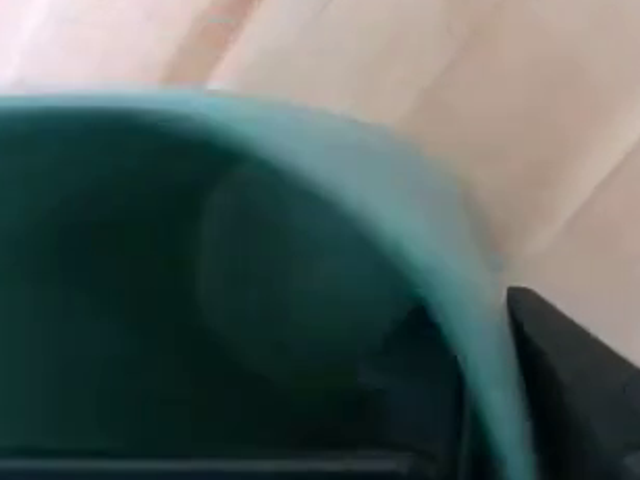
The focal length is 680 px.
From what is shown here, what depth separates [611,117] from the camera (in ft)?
0.46

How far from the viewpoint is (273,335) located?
0.17 meters

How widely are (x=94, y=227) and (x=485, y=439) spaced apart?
0.09 metres

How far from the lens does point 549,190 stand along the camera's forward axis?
0.485 ft

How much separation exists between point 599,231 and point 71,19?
139 millimetres

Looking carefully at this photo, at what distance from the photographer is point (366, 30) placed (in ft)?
0.50

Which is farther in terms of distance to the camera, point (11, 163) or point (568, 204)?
point (568, 204)

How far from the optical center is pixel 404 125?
15.5cm

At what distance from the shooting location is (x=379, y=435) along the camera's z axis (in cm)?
6.3

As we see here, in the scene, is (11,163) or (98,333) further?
(98,333)

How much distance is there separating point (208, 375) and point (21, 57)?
0.312 feet

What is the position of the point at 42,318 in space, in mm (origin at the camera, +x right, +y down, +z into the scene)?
(-49, 14, 131)

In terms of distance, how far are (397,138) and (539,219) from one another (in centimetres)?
3.8

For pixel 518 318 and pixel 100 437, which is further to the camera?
pixel 100 437

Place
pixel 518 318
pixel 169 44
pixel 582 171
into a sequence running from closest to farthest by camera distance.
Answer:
1. pixel 518 318
2. pixel 582 171
3. pixel 169 44

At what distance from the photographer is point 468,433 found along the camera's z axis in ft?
0.21

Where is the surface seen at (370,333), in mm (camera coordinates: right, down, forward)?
(13, 22, 162)

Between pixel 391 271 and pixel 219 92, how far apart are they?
59 millimetres

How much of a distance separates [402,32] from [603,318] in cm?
8.2

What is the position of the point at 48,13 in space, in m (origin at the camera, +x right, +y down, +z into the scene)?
(-0.067, -0.057, 0.178)

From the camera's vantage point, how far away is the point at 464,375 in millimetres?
73

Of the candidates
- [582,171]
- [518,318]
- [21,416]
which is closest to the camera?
[518,318]

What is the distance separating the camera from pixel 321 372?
169mm
